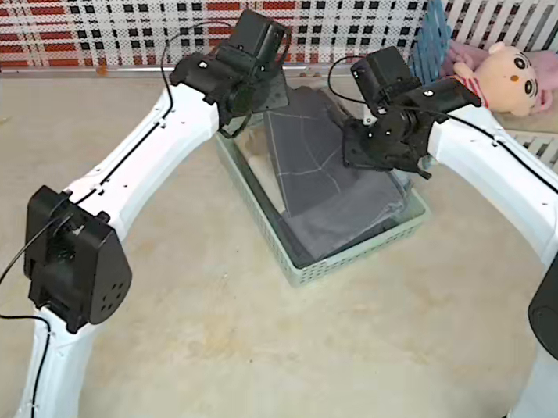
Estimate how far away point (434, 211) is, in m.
0.913
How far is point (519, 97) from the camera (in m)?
0.989
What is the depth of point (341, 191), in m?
0.882
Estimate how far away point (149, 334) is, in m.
0.880
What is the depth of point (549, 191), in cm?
52.0
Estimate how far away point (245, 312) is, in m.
0.901
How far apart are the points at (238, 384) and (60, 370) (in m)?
0.330
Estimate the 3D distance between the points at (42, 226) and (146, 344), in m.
0.417
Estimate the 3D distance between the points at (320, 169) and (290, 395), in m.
0.335
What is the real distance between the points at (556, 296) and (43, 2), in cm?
101.9
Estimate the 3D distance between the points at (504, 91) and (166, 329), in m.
0.688
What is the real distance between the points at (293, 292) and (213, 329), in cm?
14.1
